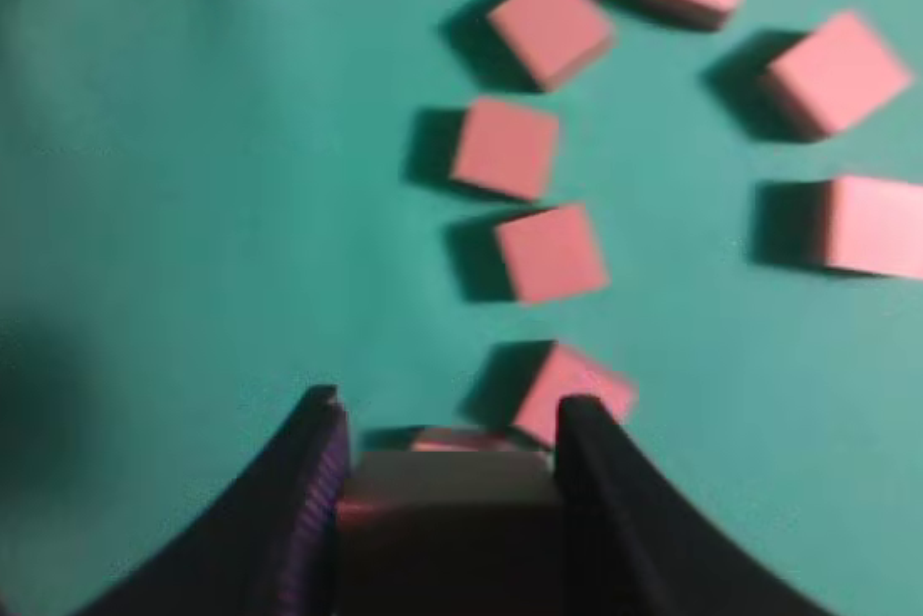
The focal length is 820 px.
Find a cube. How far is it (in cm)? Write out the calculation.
Location: (450, 537)
Opposite edges: (338, 544), (561, 544)
Span in pixels = 561 - 338 = 223 px
True span ≈ 2.7 cm
Depth = focal length × true span / span in pixels = 820 × 2.7 / 223 = 9.9 cm
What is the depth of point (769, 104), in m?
0.296
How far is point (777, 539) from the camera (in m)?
0.288
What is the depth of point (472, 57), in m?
0.317
